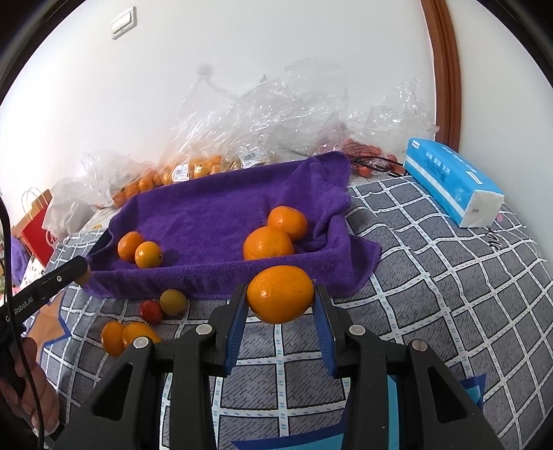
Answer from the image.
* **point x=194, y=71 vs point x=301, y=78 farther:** Point x=194, y=71
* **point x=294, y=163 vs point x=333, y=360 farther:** Point x=294, y=163
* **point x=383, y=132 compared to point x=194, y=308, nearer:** Point x=194, y=308
